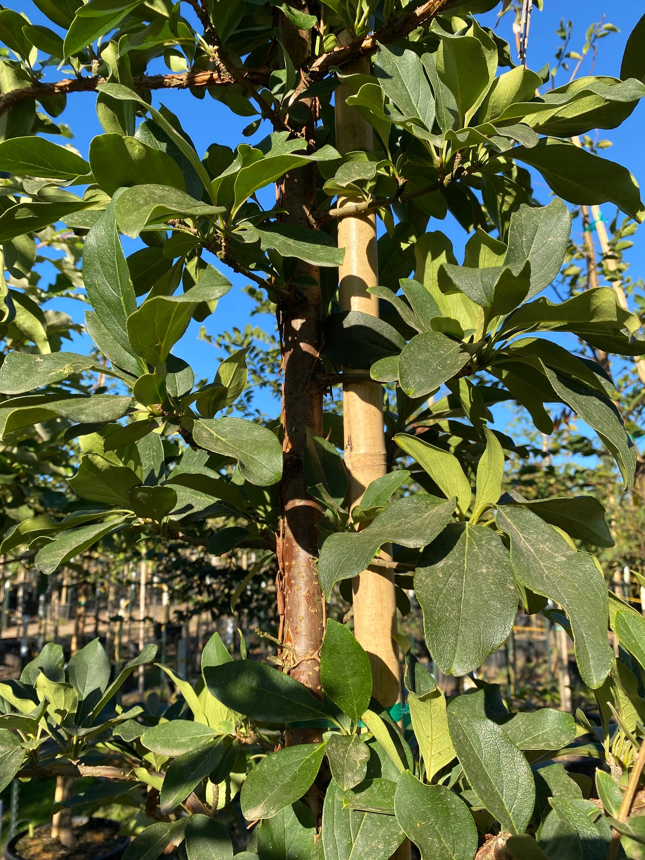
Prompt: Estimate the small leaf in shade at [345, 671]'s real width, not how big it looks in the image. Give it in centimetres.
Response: 3.2 cm

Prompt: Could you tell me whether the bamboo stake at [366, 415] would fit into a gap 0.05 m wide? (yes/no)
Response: Yes

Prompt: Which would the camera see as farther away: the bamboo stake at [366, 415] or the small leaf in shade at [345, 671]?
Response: The bamboo stake

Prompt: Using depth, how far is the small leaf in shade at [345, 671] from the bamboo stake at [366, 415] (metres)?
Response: 0.201 m

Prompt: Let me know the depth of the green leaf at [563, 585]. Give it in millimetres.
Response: 496 mm

